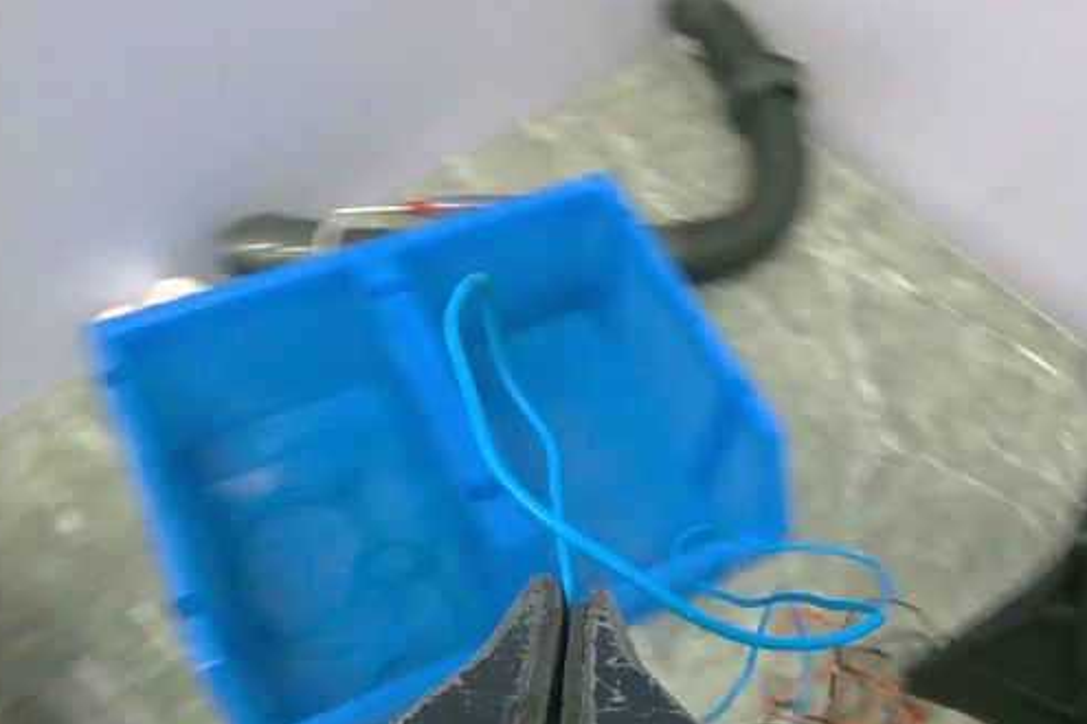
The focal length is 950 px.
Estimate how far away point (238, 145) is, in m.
0.58
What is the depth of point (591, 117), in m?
0.76
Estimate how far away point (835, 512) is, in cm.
60.5
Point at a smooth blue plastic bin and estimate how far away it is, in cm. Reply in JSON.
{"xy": [348, 545], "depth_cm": 55.7}
